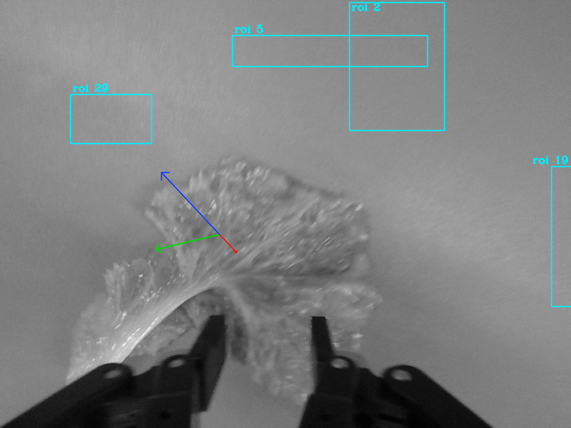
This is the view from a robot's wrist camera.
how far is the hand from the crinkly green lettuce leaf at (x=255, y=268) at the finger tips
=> 3.9 cm
